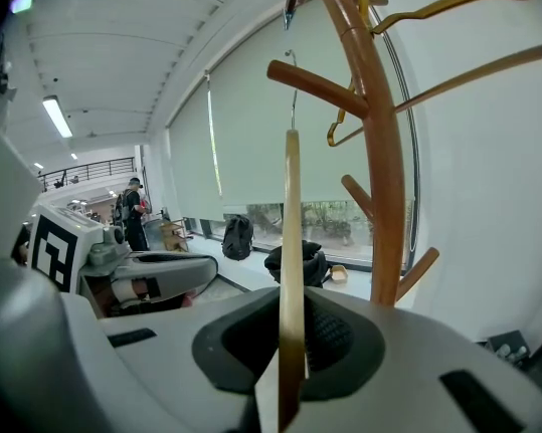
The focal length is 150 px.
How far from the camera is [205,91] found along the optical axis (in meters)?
1.473

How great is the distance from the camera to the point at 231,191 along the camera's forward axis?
5.032 ft

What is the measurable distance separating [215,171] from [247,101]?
814mm

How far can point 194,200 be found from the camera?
2.223m

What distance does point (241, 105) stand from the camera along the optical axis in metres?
1.160

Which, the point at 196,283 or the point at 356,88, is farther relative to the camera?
the point at 196,283

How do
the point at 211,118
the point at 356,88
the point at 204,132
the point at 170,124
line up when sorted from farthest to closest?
the point at 170,124
the point at 204,132
the point at 211,118
the point at 356,88

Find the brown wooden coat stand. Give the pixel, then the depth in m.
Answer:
(378, 163), 0.107 m

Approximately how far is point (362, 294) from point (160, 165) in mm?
3619

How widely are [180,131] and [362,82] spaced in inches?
112.02

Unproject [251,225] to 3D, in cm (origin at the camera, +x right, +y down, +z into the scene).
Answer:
(-20.0, 9.4, 159.3)

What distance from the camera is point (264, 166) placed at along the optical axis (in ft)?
3.817

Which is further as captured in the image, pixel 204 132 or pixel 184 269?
pixel 204 132

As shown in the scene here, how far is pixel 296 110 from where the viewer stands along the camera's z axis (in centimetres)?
87.2

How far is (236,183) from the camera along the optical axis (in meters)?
1.444

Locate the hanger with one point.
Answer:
[291,252]

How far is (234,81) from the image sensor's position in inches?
45.03

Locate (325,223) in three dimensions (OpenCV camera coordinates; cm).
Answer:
(43.2, 5.8, 116.1)

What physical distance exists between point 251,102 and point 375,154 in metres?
1.340
